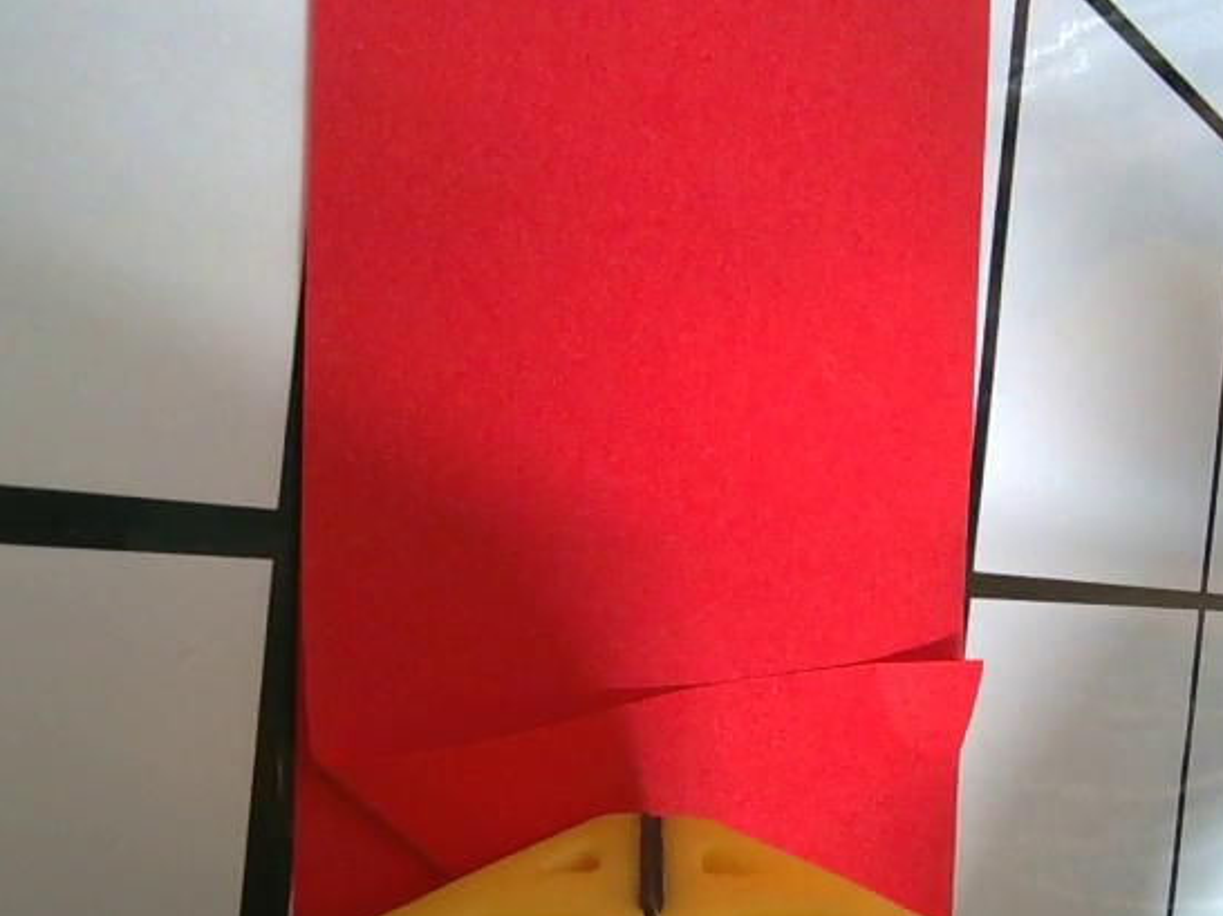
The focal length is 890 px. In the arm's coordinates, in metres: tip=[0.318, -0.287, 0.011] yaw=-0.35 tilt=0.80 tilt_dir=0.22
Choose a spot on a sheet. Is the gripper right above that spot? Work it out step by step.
Sheet: pixel (643, 332)
Going straight down, the gripper lands at: (631, 850)
Gap right in the picture ≈ 0.001 m
Gap up in the picture ≈ 0.056 m
Picture right, in the arm's axes = (cos(yaw), sin(yaw)) = (cos(-0.35), sin(-0.35)) = (0.939, -0.343)
Picture up, in the arm's axes = (-sin(yaw), cos(yaw)) = (0.343, 0.939)
Move = gap right * picture right + gap up * picture up = 0.001 * (0.939, -0.343) + 0.056 * (0.343, 0.939) = (0.020, 0.052) m
Target = tip + move = (0.318, -0.287) + (0.020, 0.052) = (0.338, -0.235) m
Length of the move = sqrt(0.020^2 + 0.052^2) = 0.056 m
Lined up (within 0.02 m)? 0.056 >= 0.02, so no
